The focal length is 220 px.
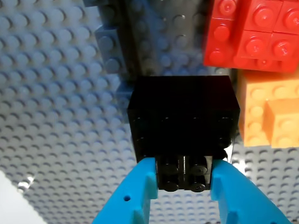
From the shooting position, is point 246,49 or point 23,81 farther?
point 23,81

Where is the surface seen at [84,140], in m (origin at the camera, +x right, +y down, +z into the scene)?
(-0.037, 0.017, 0.133)

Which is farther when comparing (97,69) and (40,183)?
(40,183)

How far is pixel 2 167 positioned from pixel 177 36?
14.3 centimetres

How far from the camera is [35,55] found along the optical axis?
10.5 centimetres

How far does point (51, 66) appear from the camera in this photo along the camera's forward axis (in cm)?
10.8

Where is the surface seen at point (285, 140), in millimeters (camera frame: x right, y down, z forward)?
(49, 11, 77)

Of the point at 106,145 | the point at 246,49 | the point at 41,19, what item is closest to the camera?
the point at 246,49

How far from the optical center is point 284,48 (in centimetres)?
5.9

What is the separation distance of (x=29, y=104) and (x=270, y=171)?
14.1 centimetres

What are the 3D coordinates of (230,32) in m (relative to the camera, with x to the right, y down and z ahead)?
(0.026, -0.025, 0.068)

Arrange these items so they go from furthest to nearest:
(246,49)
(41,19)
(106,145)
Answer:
(106,145), (41,19), (246,49)

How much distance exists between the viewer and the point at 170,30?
0.296 feet

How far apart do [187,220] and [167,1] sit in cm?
15.4

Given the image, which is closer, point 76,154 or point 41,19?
point 41,19

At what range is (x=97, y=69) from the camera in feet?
0.345

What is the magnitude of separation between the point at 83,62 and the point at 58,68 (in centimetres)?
1.2

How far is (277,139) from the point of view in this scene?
0.258ft

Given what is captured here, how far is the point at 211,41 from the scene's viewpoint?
0.071 metres

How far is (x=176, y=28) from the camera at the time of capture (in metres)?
0.089

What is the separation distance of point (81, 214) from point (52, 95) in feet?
0.351

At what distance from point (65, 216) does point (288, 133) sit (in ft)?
0.567

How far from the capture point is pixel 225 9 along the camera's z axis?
2.52 inches
